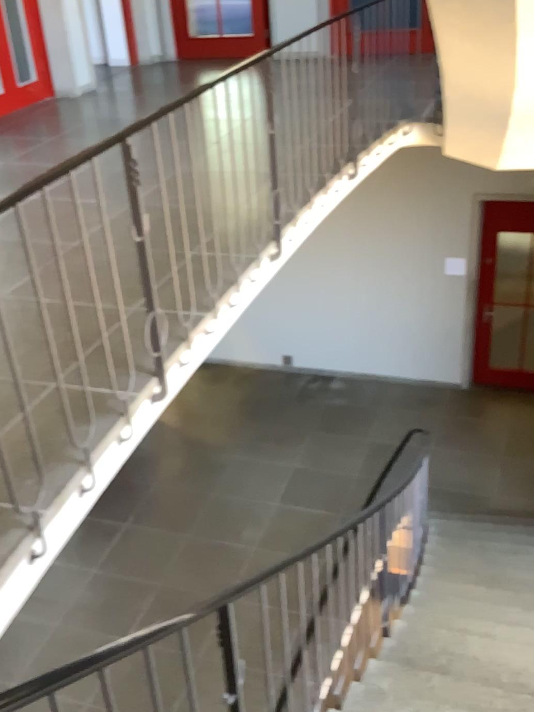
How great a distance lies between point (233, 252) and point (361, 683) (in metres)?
2.04

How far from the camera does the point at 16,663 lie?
2.22 m

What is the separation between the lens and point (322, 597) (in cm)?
307

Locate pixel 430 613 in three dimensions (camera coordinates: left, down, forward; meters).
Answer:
(-0.92, 1.45, 4.69)

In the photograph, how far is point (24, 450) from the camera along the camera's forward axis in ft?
9.00

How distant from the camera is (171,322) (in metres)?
3.60

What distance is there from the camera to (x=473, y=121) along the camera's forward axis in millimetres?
4624

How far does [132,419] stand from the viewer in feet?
9.84

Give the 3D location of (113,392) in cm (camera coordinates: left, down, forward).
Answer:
(57, 14, 311)

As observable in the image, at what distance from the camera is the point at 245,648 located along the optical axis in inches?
99.8

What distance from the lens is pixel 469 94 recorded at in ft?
14.0

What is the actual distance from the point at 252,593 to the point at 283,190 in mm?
2297

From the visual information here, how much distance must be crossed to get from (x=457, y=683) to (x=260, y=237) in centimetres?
229

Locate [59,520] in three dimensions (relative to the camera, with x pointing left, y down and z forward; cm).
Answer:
(62, 49, 247)

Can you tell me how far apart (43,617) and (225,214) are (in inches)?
75.9

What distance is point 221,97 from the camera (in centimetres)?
349
